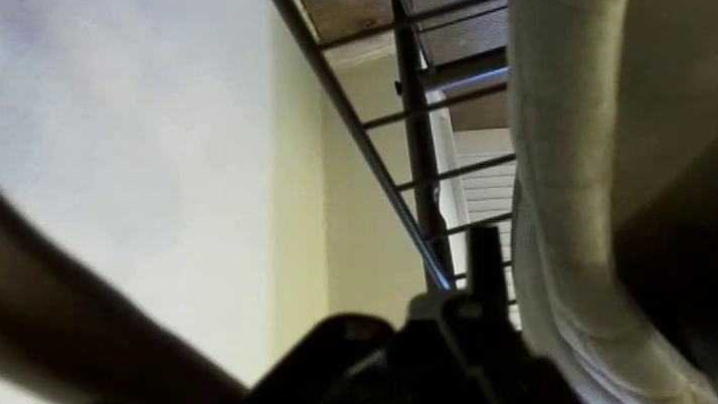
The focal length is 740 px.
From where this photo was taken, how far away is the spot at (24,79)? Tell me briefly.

The distance between the lens and the spot at (24,79) is 63.1 cm.

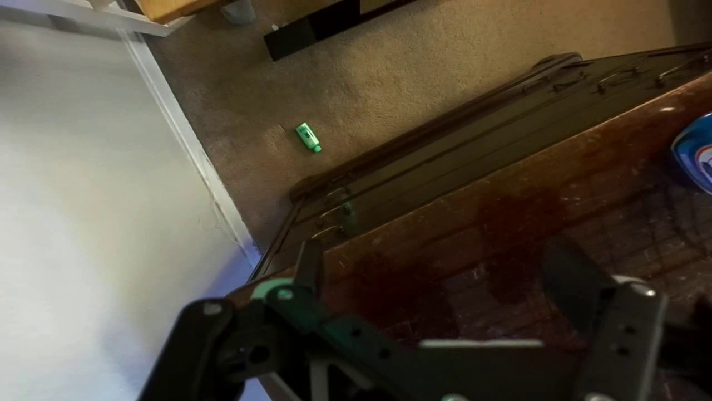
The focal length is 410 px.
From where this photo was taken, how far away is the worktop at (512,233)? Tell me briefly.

The distance between the lens and the worktop at (512,233) is 54.0 cm.

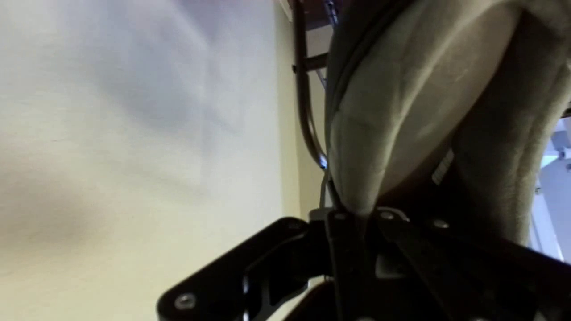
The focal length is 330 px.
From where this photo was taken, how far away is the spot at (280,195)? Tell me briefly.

The distance between the lens and the spot at (280,195) is 116.3 cm.

